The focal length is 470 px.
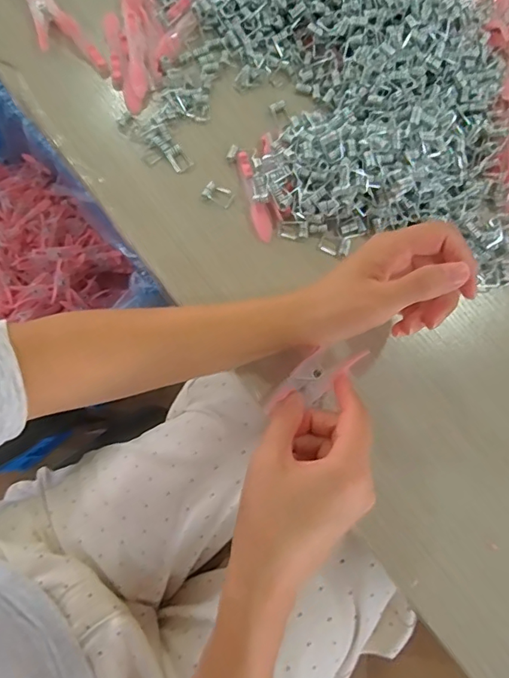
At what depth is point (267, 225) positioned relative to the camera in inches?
14.56

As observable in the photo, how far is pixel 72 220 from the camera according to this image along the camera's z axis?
875 mm

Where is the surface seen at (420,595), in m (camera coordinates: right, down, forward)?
(0.102, 0.158, 0.312)

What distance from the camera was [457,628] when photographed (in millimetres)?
310

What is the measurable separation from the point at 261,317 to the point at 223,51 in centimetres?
26.0

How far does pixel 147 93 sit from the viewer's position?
39.3cm

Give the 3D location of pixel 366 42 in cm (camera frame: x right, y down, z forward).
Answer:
(9.2, -24.5, 38.0)

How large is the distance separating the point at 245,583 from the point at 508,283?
281 millimetres

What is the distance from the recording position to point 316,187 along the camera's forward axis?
35.9 cm

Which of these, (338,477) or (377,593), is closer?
(338,477)

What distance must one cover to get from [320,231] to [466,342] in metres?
0.135

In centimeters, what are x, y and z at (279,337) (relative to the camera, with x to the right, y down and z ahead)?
(1.6, -0.2, 30.8)

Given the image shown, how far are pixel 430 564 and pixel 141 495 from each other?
0.228 m

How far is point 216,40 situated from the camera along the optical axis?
0.402 meters

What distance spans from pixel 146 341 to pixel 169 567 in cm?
23.9

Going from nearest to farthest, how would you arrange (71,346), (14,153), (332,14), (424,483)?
(71,346)
(424,483)
(332,14)
(14,153)

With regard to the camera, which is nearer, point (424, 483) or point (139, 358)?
point (139, 358)

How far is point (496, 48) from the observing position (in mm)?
407

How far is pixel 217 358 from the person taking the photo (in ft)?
1.040

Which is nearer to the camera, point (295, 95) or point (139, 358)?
point (139, 358)

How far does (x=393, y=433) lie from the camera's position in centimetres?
34.8

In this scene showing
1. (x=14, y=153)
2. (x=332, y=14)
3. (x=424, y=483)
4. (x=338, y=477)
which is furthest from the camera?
(x=14, y=153)

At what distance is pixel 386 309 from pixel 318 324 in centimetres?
4.2
